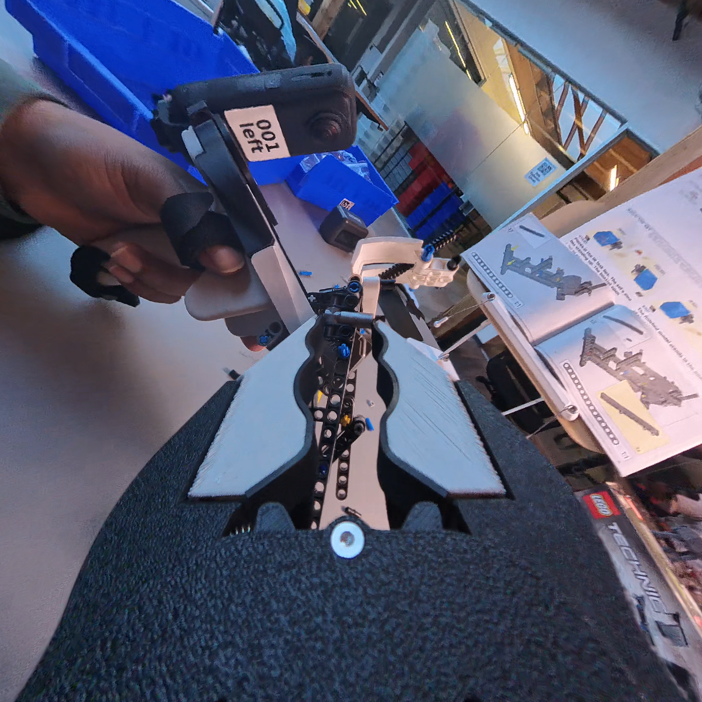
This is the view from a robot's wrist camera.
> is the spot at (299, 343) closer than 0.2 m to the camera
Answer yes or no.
Yes.
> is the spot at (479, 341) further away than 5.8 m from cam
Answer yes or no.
No.
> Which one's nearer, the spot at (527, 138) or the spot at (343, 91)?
spot at (343, 91)
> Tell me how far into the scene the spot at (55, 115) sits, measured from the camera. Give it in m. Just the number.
0.14
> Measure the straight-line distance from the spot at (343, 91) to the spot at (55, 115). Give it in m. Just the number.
0.15
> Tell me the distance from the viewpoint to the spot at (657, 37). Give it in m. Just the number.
2.81
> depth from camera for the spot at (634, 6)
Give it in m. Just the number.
2.91
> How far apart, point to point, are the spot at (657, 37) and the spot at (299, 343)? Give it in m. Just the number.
4.99
